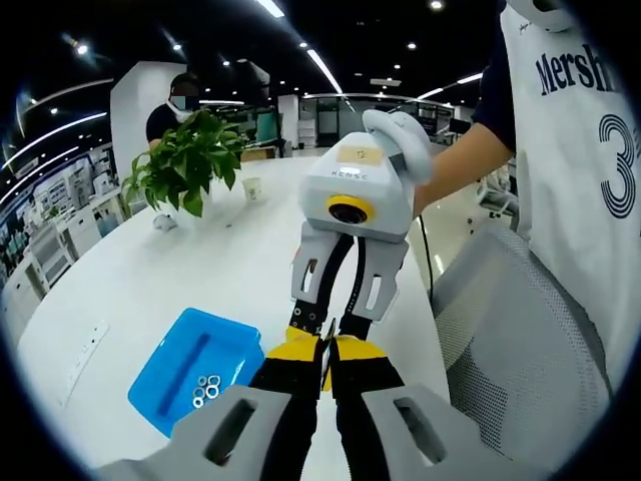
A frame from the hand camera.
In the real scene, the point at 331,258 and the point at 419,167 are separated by 93 mm, point to point.
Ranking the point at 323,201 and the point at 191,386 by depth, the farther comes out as the point at 191,386.
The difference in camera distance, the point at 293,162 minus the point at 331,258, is 1214 mm.
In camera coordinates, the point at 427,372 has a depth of 207 mm.
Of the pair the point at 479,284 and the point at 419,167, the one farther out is the point at 479,284.
